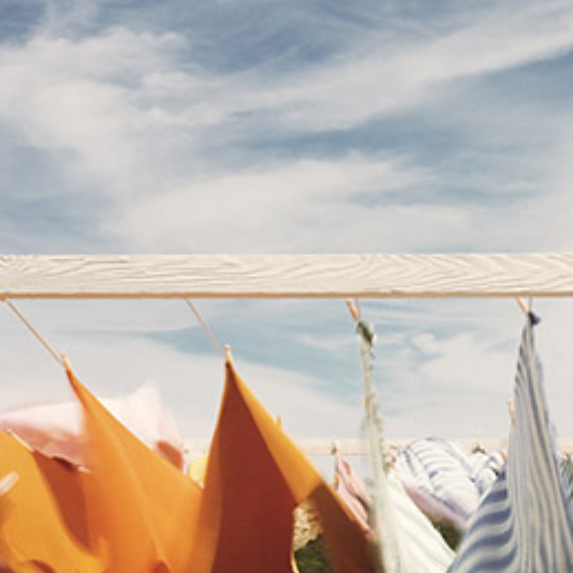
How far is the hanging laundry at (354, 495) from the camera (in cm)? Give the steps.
Edge pixels: (336, 446), (368, 533)
Real size ≈ 32.6 cm
Apparent size = √((368 - 336)² + (533 - 446)²) = 93 px
Focal length ≈ 1330 px
Depth = focal length · real size / apparent size = 1330 · 32.6 / 93 = 466.2 cm
